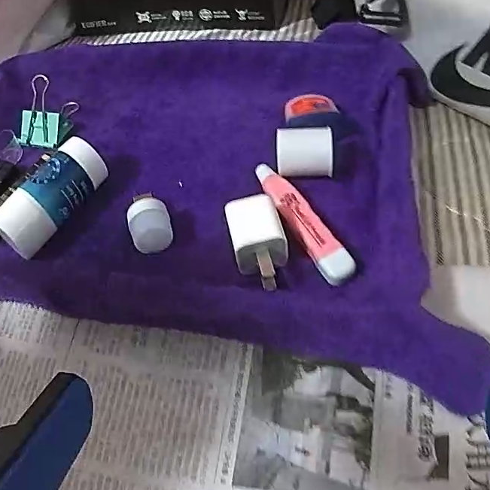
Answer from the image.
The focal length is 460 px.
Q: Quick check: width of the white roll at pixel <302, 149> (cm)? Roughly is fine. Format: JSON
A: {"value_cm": 3}
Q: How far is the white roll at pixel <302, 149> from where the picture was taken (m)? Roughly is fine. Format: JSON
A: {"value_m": 0.26}
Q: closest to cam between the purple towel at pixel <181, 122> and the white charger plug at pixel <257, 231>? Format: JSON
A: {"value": "white charger plug"}
